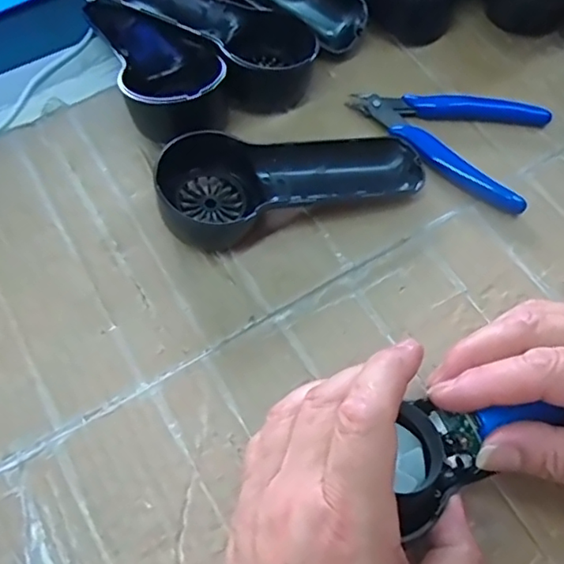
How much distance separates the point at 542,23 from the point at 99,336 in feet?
1.169

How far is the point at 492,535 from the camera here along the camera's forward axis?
0.855ft

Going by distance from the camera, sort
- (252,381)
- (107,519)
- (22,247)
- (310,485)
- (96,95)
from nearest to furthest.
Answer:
(310,485), (107,519), (252,381), (22,247), (96,95)

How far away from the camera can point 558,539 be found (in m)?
0.258

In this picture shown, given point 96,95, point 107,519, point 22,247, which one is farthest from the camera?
point 96,95

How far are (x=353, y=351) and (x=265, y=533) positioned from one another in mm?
114

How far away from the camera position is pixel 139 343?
297 mm

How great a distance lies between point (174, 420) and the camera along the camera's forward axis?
0.279 meters

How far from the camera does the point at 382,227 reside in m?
0.328

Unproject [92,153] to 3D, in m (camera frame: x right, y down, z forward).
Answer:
(-0.117, -0.079, 0.346)

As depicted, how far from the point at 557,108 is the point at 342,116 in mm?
139

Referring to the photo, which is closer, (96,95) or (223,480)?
(223,480)

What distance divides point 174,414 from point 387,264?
14.2 cm

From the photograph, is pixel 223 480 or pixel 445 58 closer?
pixel 223 480

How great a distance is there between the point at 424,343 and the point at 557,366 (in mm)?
85

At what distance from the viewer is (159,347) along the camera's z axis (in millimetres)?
297

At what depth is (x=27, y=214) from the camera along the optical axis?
0.326 metres

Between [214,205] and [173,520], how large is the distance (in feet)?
0.545

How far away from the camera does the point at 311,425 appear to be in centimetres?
21.9

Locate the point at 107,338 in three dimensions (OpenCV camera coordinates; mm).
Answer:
(-92, 30, 297)

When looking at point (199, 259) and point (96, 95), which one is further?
point (96, 95)

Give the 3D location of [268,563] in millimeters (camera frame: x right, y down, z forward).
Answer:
(-5, 101, 202)

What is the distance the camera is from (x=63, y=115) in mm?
359
